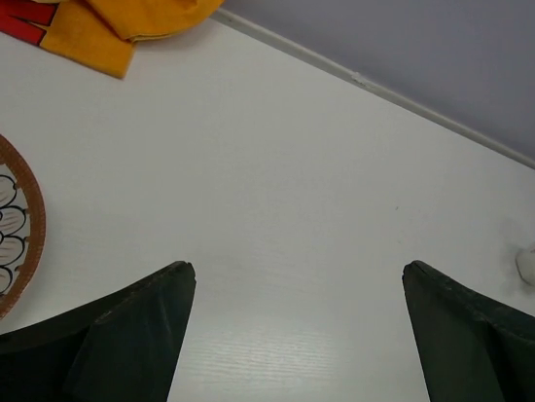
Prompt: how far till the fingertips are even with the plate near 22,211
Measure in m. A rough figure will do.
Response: 0.10 m.

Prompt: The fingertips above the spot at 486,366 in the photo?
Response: Yes.

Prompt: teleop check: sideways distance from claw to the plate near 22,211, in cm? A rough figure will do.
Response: Left 20 cm.

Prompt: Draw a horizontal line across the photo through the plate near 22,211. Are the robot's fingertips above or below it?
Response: Below.

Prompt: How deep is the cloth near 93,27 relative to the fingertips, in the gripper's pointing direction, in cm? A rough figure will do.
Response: 31 cm.

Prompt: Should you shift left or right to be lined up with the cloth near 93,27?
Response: Left.

